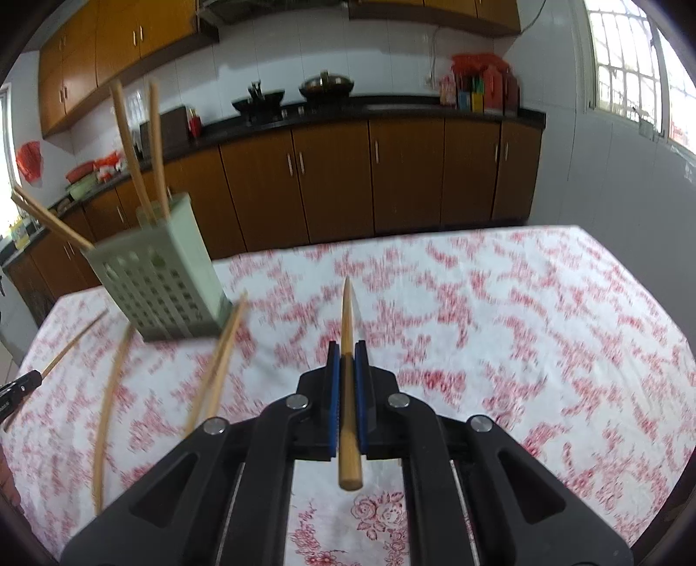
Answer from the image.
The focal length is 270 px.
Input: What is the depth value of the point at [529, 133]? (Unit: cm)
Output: 117.8
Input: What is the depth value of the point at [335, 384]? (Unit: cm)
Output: 9.1
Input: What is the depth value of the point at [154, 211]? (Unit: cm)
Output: 16.5
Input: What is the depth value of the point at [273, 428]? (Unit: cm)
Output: 6.6
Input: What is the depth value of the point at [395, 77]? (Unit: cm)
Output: 140.8
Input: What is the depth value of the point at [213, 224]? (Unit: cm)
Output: 135.1
